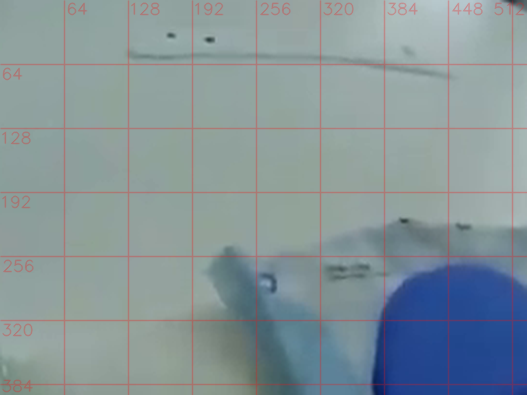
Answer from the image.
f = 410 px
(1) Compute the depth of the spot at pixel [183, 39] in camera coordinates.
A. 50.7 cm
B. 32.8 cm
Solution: B. 32.8 cm
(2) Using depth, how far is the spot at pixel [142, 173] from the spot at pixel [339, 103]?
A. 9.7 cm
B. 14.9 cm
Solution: B. 14.9 cm
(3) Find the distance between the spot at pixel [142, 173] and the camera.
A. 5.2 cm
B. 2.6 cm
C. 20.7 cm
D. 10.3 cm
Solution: C. 20.7 cm
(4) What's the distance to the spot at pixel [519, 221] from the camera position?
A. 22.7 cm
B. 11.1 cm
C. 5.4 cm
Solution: A. 22.7 cm
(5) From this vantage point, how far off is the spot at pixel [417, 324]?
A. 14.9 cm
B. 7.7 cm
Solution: A. 14.9 cm
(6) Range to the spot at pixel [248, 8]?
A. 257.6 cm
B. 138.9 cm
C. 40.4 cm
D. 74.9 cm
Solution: C. 40.4 cm
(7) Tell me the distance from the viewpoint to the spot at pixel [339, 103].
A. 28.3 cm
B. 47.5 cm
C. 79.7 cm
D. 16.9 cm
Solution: A. 28.3 cm
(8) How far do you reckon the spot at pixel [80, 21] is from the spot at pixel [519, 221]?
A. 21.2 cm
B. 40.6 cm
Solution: B. 40.6 cm
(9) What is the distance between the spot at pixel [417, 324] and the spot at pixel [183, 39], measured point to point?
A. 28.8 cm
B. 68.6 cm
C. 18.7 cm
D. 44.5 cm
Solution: A. 28.8 cm
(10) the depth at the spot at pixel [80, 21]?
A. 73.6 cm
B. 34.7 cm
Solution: B. 34.7 cm
